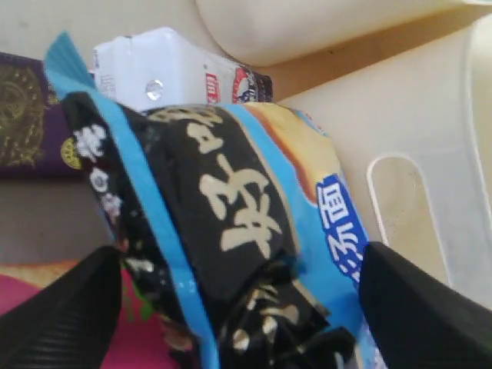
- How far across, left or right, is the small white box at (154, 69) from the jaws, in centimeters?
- Left 3.4 centimeters.
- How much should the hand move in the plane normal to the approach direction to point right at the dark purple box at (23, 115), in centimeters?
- Left 8.6 centimeters, up 3.9 centimeters.
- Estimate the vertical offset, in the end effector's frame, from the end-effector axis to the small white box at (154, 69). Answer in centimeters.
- Up 5.7 centimeters.
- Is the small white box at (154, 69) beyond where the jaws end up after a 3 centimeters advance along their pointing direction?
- Yes.
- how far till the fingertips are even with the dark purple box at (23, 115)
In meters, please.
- Approximately 0.048 meters.
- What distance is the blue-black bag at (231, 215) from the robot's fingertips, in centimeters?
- Approximately 3.6 centimeters.
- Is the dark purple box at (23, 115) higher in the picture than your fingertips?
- Yes.
